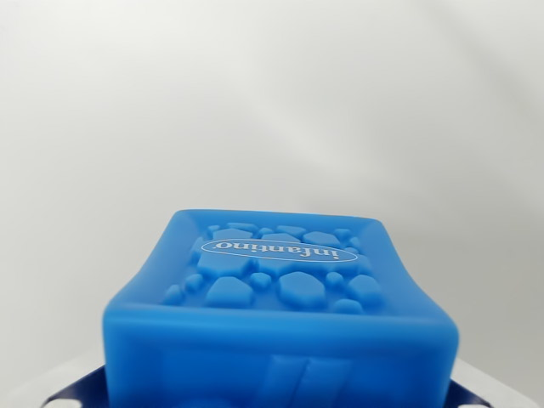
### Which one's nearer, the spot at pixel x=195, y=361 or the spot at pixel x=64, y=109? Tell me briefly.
The spot at pixel x=195, y=361 is closest.

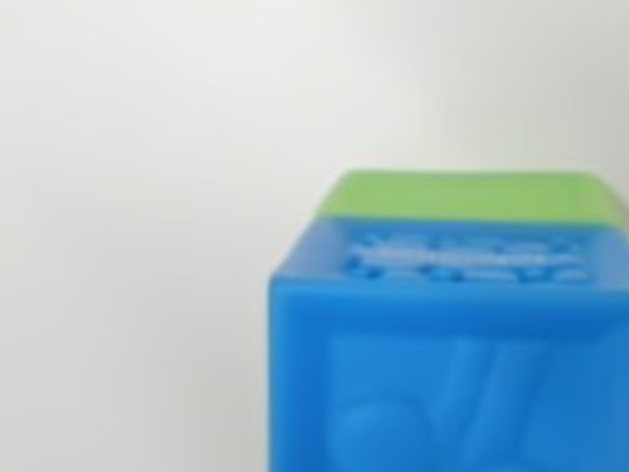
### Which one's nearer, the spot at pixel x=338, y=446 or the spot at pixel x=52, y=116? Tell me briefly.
The spot at pixel x=338, y=446 is closest.

